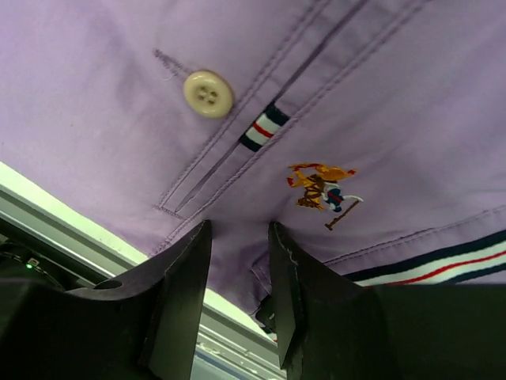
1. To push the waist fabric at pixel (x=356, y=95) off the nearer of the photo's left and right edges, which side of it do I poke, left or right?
Left.
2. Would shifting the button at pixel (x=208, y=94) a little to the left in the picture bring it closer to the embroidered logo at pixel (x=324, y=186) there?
No.
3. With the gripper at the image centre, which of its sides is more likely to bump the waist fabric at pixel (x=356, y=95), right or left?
Right.
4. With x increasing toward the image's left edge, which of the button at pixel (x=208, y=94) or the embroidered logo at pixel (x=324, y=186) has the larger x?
The button.
